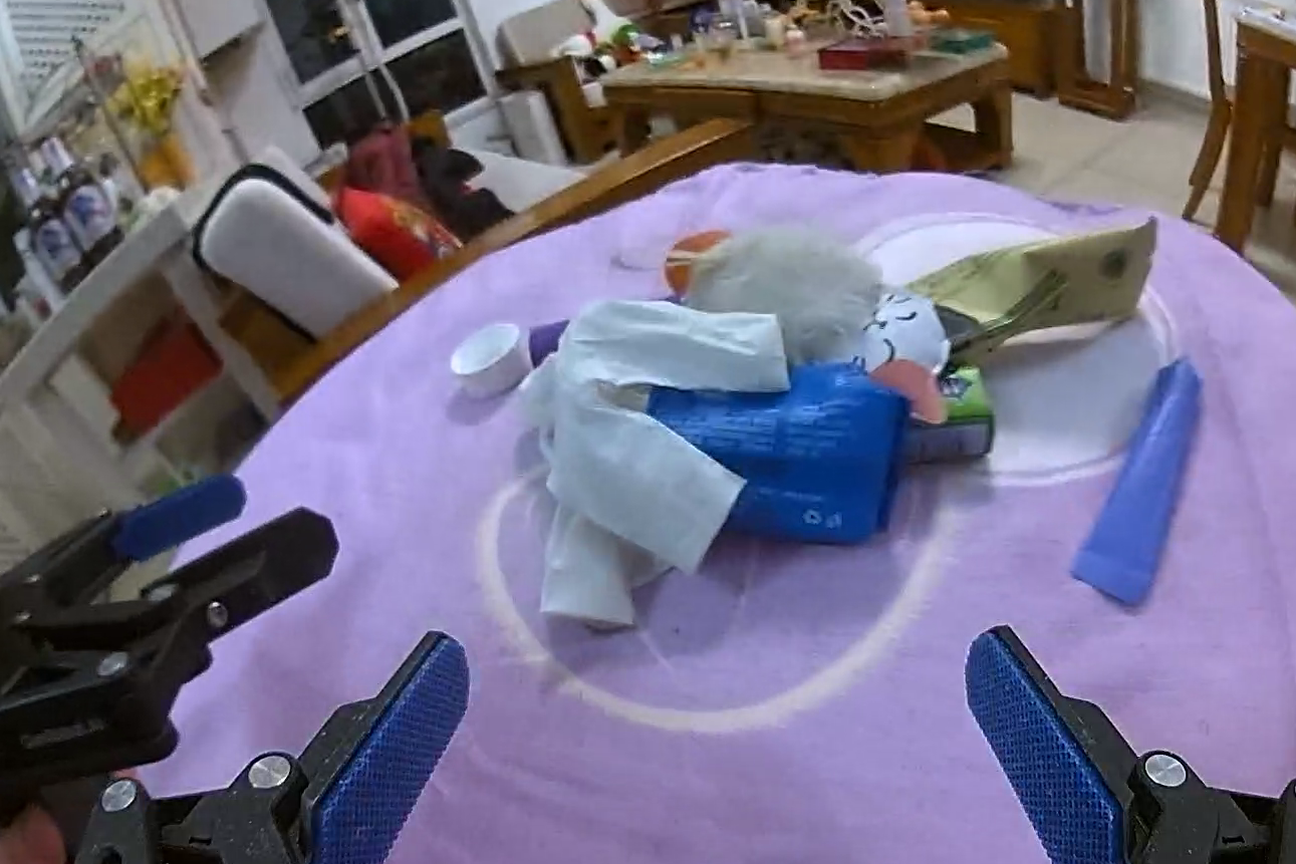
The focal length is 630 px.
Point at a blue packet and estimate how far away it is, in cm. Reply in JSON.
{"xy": [788, 454], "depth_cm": 16.9}
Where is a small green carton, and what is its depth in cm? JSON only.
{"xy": [964, 418], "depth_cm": 17.7}
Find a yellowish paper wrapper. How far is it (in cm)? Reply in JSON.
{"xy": [1088, 281], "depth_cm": 18.9}
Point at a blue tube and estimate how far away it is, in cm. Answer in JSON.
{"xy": [1144, 484], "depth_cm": 15.6}
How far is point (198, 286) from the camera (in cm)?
65.8
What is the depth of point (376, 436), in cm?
27.4
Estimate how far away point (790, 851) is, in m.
0.123
